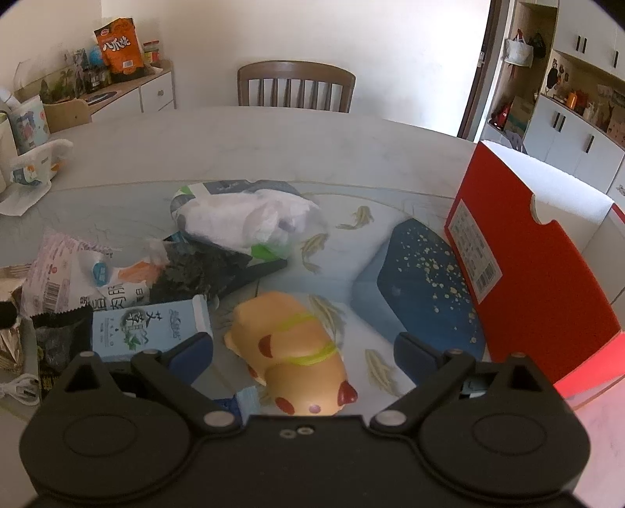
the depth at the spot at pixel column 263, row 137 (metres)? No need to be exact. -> Close to 0.41 metres.
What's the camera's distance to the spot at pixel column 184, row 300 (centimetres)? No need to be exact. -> Looks like 17 centimetres.
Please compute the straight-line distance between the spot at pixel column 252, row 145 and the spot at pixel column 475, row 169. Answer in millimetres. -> About 300 millimetres apart.
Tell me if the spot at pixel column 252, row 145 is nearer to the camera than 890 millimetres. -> Yes
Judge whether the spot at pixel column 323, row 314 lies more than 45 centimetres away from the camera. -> No
